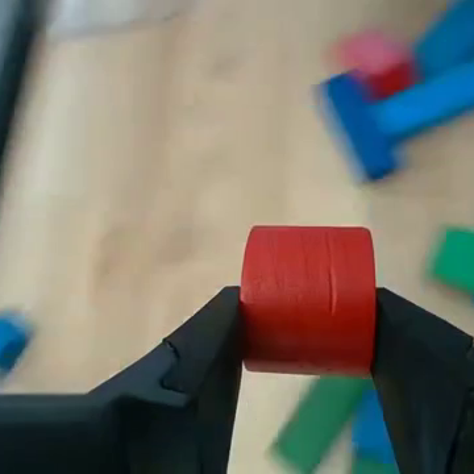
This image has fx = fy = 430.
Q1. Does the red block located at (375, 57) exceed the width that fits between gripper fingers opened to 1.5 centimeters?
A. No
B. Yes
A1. B.

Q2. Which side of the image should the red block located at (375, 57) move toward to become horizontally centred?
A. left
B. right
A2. A.

